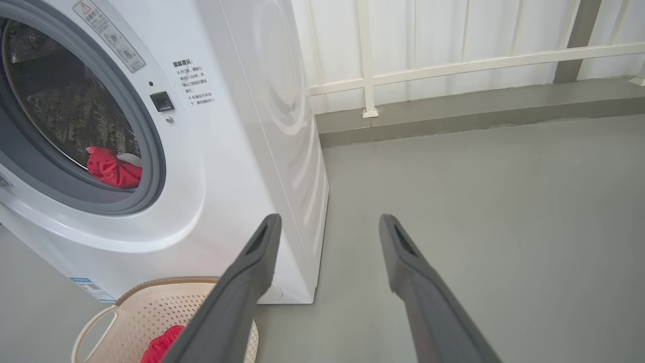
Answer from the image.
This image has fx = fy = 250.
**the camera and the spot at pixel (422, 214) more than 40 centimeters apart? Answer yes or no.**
Yes.

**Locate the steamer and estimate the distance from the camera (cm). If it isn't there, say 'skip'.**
skip

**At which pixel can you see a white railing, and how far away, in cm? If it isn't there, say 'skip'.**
(453, 65), 111.2 centimeters

